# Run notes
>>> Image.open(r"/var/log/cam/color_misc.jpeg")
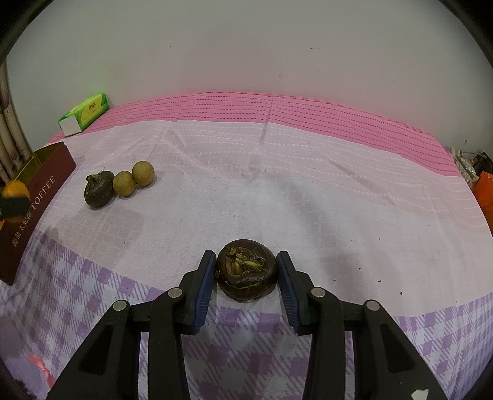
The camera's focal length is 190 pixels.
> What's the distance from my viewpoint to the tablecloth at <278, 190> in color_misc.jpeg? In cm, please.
~16.7 cm.
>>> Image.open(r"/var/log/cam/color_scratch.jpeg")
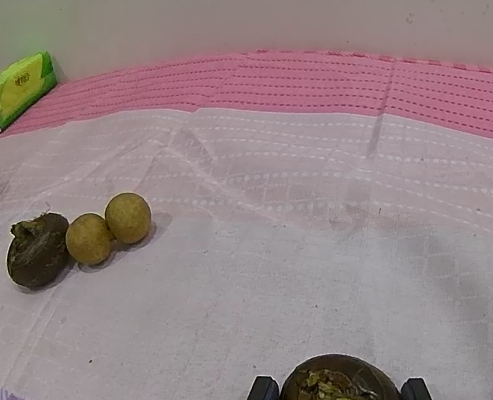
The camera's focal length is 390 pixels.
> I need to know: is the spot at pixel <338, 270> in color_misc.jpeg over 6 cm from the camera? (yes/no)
Yes.
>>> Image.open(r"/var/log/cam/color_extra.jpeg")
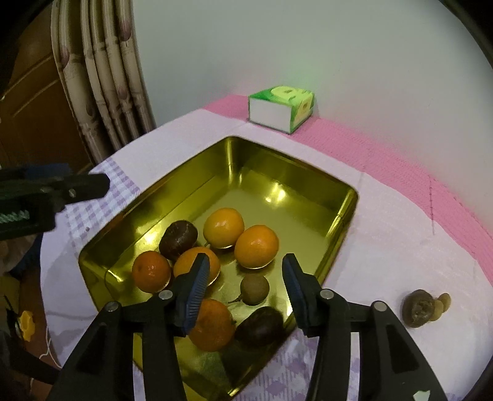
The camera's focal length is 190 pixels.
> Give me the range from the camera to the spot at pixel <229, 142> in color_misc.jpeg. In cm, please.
~22.0 cm.
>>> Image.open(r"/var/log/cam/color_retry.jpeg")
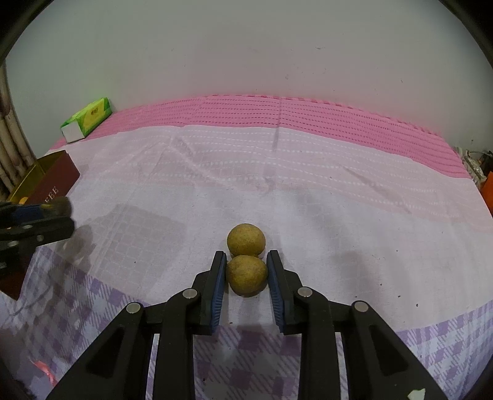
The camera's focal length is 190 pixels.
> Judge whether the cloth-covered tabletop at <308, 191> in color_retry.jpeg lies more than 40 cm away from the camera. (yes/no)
No.
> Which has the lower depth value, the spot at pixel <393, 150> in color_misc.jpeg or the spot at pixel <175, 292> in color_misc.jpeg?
The spot at pixel <175, 292> in color_misc.jpeg.
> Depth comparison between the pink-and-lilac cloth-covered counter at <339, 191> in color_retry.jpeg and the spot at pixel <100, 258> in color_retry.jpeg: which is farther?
The pink-and-lilac cloth-covered counter at <339, 191> in color_retry.jpeg.
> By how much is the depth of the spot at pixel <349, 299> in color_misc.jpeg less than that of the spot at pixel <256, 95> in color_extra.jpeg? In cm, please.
21.1 cm.
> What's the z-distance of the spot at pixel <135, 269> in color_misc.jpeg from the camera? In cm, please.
~11.9 cm.
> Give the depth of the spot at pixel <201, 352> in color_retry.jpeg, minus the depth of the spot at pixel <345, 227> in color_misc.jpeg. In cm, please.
-5.3 cm.
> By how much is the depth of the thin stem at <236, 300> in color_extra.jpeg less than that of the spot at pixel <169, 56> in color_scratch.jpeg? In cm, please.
30.5 cm.
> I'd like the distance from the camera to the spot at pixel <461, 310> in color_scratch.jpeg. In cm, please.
~12.7 cm.
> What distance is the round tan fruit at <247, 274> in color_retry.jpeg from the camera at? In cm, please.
~10.2 cm.
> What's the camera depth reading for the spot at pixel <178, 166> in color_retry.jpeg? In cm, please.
~19.9 cm.
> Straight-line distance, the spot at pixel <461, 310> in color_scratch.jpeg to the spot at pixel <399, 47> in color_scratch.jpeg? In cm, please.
~31.9 cm.
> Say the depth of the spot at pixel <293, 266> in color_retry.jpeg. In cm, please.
~12.3 cm.
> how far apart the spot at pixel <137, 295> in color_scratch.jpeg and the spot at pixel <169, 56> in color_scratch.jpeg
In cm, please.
~36.8 cm.
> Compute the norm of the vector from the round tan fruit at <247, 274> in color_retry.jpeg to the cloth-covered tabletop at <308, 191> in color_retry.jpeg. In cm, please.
~10.1 cm.
